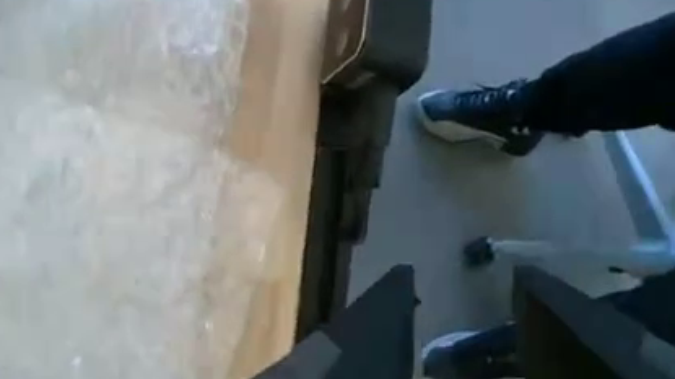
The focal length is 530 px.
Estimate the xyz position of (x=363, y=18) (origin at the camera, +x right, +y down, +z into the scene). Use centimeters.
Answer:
(0.9, -5.5, 17.0)

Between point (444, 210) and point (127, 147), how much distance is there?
88.0 centimetres

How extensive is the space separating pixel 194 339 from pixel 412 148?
0.866 meters

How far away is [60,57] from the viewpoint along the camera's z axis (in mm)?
190

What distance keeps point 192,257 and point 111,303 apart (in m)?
0.029

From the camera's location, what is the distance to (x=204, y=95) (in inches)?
7.94

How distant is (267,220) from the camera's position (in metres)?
0.202

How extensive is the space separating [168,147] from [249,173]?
29 mm

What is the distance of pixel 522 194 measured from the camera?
108.4 centimetres

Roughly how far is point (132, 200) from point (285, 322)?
2.71 inches

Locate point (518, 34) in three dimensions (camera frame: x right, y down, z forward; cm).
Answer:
(38.8, -33.2, 109.5)

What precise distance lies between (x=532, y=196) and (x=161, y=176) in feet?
3.339

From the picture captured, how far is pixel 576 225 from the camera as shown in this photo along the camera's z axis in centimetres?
111.4

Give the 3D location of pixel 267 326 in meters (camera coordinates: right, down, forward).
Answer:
(-0.025, 0.050, 0.196)

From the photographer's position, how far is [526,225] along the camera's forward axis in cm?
107.4

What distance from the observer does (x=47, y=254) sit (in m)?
0.180

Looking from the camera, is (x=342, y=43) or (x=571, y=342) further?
(x=342, y=43)

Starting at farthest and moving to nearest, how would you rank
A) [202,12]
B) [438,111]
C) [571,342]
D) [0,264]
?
[438,111] → [202,12] → [0,264] → [571,342]

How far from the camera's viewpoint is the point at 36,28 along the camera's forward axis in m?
0.189

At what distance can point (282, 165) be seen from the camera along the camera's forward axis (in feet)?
0.677

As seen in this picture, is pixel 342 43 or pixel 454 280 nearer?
pixel 342 43

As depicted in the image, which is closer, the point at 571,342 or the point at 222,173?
the point at 571,342

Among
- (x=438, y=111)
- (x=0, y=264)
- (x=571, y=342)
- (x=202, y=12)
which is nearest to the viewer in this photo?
(x=571, y=342)
